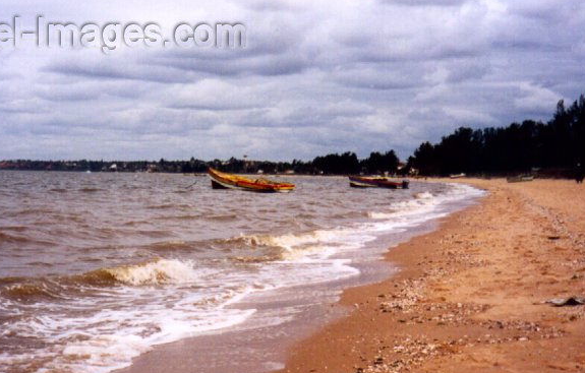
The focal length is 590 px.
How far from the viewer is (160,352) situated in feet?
24.2

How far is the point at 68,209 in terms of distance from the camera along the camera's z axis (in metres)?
31.3

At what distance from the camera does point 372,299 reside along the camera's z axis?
10454mm

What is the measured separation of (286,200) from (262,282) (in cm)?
3980

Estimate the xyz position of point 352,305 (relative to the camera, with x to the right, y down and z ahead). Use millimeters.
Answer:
(994, 1991, 10027)

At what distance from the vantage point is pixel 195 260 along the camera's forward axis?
651 inches

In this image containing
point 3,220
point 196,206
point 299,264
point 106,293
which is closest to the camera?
point 106,293

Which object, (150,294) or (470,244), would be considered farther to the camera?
(470,244)

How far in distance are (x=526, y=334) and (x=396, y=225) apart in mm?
21399

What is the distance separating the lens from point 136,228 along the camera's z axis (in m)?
24.3

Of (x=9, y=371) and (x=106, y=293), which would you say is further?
(x=106, y=293)

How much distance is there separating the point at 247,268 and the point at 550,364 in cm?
1016

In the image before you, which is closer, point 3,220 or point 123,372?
point 123,372

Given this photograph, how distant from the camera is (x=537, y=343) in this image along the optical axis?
6553 mm

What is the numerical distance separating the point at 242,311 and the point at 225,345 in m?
2.19

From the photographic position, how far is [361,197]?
6108cm

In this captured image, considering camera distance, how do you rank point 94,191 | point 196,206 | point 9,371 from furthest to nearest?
1. point 94,191
2. point 196,206
3. point 9,371

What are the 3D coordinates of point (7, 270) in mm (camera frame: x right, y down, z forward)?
(-6664, 1981, 13475)

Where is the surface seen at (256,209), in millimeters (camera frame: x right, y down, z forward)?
(-2299, 1504, 37918)

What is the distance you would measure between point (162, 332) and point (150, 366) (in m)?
1.64

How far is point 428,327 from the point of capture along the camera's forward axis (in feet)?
25.7

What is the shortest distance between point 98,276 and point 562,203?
28141 millimetres

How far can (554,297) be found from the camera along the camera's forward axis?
29.3ft
